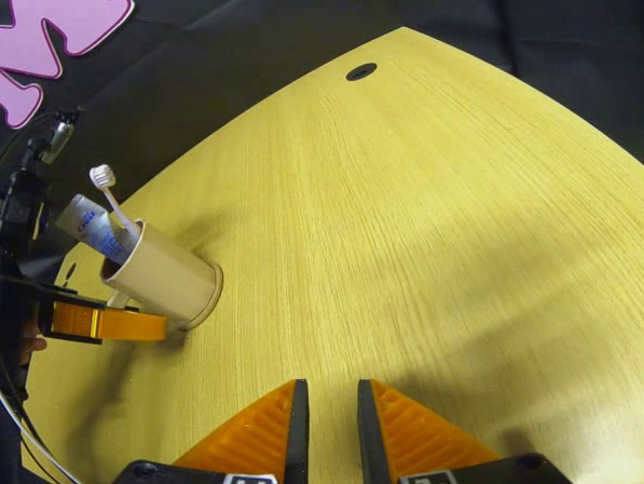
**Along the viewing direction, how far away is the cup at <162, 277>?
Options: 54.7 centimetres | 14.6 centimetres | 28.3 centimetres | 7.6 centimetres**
28.3 centimetres

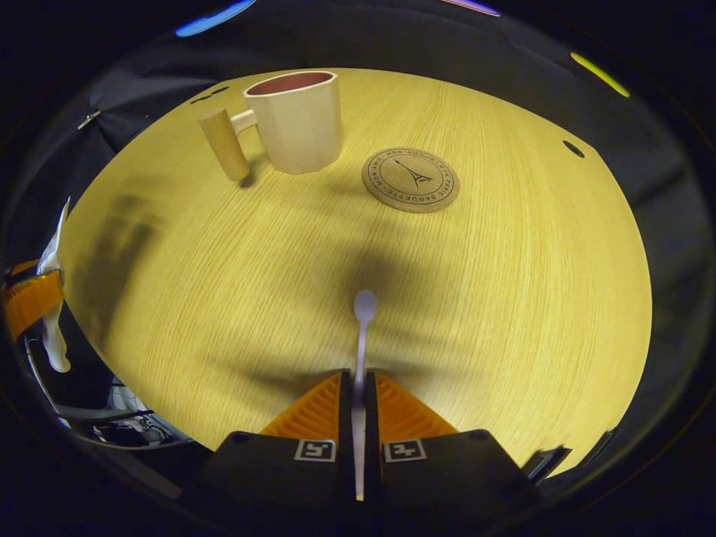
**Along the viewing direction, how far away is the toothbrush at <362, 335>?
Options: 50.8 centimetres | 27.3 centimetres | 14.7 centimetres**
14.7 centimetres

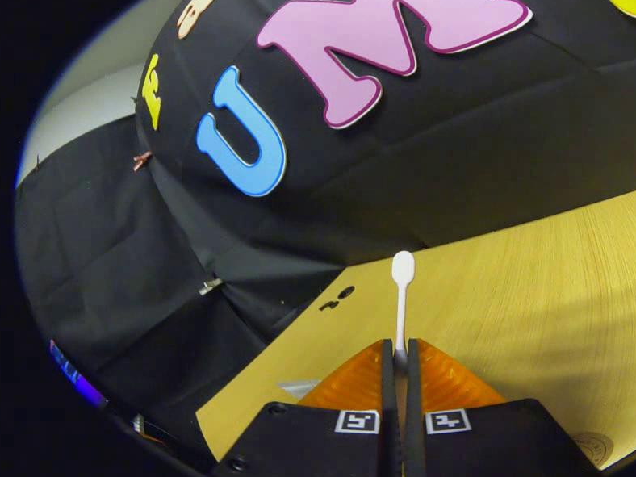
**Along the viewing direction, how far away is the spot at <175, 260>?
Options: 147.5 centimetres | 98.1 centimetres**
98.1 centimetres

